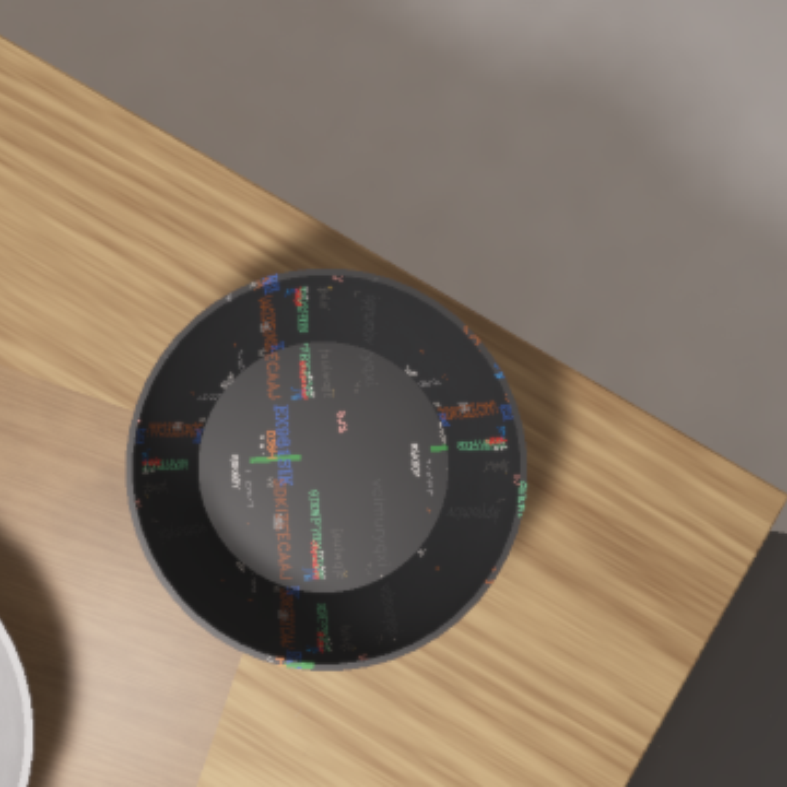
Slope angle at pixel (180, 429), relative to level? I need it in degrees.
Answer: 68 deg.
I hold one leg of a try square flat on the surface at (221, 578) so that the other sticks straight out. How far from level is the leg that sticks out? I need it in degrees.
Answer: 22 deg.
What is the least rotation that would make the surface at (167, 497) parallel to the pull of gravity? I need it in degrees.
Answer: 20 deg.
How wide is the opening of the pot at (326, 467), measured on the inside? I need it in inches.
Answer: 8.3 in.
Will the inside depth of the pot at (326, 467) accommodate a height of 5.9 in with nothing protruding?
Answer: No.
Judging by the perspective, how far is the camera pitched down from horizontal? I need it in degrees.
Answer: 84 deg.
